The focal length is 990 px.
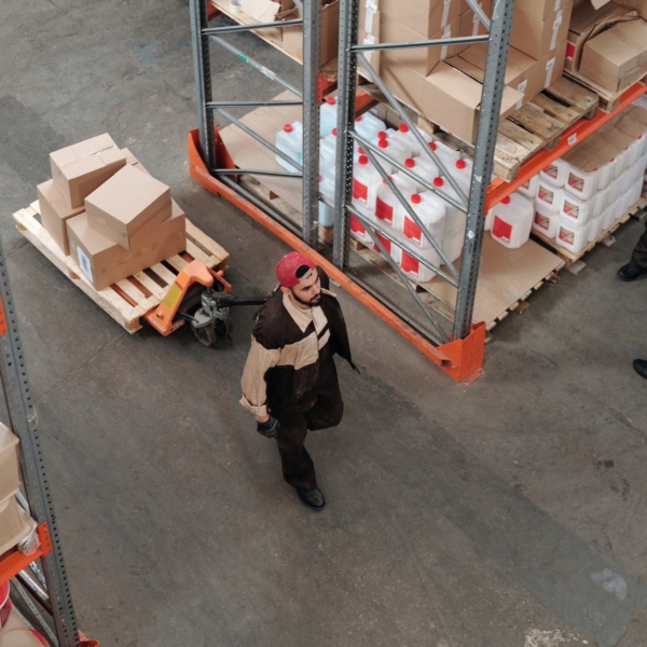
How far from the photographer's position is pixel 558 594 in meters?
5.96

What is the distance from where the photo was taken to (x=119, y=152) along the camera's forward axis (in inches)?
290

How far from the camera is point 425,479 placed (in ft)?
21.4

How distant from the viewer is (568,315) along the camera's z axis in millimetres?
7492

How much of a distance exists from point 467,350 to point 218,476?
1911 mm

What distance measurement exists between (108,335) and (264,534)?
2069 mm

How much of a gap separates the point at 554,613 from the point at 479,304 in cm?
235

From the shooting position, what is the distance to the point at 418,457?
21.7 feet

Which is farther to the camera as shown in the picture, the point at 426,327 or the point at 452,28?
the point at 426,327

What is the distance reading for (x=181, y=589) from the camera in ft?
19.6

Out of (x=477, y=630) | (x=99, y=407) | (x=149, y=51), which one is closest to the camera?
(x=477, y=630)

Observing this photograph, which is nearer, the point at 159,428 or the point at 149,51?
the point at 159,428

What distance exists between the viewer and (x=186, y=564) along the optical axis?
20.0ft

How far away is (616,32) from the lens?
6312 millimetres

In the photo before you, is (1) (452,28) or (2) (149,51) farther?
(2) (149,51)

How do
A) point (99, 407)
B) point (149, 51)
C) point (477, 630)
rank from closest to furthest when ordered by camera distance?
point (477, 630), point (99, 407), point (149, 51)

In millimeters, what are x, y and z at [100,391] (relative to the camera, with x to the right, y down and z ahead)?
(-1572, 483, 7000)

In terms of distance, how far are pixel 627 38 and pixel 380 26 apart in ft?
5.25

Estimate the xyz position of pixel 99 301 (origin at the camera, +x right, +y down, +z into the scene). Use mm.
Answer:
(-1659, -164, 7352)

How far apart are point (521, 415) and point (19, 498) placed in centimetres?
356

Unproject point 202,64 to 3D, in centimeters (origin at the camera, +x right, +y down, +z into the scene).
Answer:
(-94, -201, 768)

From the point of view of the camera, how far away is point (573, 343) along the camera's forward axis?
730 cm

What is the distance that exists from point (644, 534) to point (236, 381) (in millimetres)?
2916
